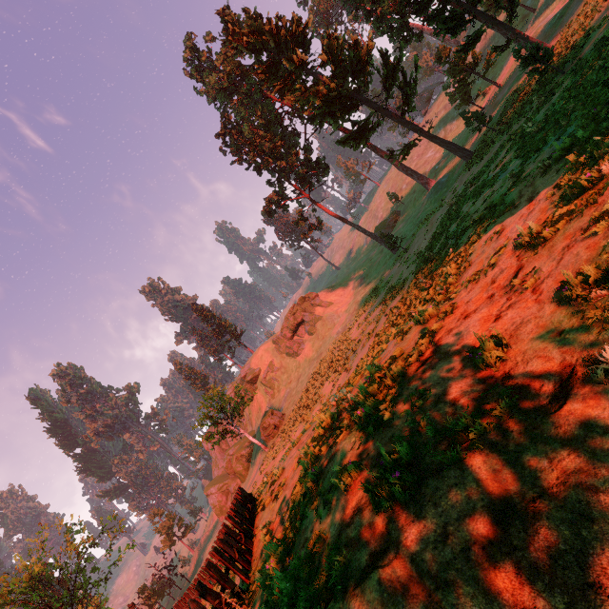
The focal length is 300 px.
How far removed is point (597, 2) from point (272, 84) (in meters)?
29.5

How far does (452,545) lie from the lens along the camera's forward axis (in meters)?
3.02

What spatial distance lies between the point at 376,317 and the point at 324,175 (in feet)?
76.5

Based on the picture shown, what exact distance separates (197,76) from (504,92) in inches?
1647

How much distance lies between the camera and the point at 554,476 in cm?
301

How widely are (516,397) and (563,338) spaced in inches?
48.1

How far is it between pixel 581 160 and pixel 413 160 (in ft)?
195

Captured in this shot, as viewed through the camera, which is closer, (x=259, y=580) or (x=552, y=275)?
(x=552, y=275)

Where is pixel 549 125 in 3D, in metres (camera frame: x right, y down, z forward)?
(12.51, -9.16, 15.55)

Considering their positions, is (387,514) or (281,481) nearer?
(387,514)

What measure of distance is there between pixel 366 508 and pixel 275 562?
341cm

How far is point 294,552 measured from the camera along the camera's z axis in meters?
5.85

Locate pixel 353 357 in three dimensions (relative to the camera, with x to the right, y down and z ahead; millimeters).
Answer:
(4418, 4761, 27453)

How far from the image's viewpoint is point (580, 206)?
6.77 m

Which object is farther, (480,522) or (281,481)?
(281,481)

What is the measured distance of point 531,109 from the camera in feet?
71.9

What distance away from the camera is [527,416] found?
3775mm

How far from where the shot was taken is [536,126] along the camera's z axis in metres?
17.7

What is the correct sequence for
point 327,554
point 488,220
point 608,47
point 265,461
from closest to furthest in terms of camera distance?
1. point 327,554
2. point 488,220
3. point 608,47
4. point 265,461

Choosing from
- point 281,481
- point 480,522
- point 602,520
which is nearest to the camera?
point 602,520

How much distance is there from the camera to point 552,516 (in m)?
2.75

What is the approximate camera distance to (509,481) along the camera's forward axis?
127 inches

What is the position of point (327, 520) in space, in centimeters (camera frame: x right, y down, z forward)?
(38, 350, 492)
